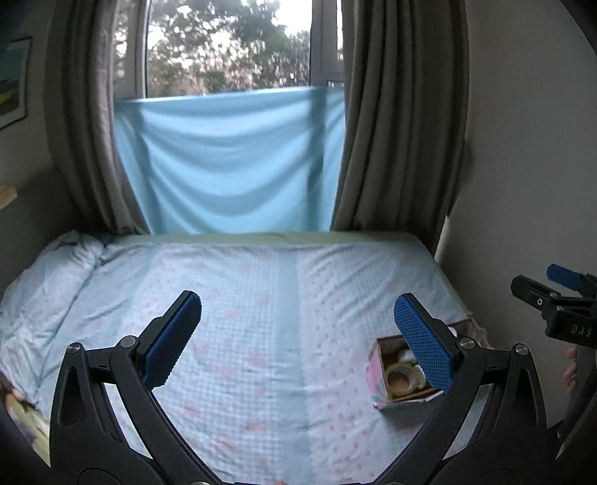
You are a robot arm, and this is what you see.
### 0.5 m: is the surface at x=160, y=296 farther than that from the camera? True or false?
true

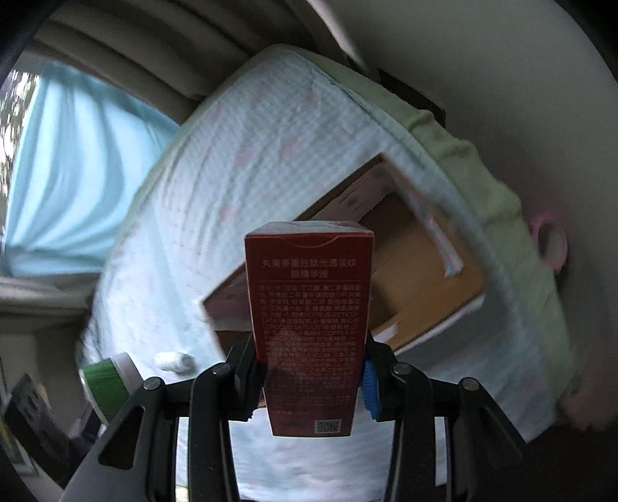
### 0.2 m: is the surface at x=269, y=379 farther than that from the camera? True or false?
false

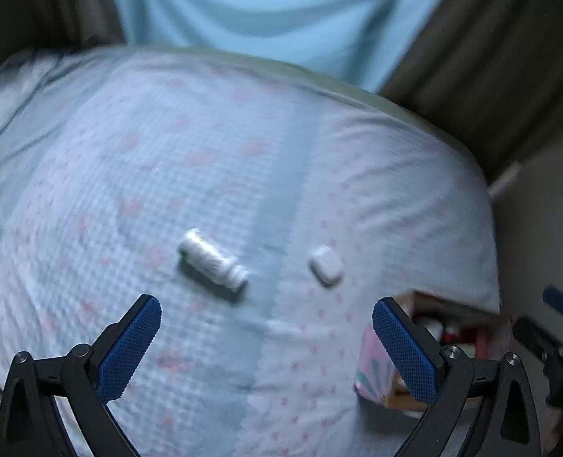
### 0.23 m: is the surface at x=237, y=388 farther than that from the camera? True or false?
true

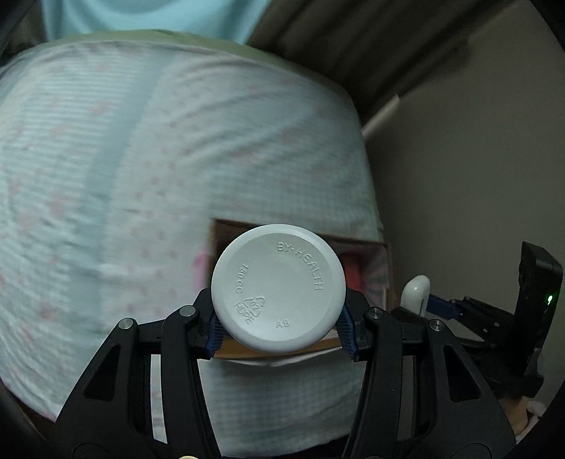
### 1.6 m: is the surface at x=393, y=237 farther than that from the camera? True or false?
false

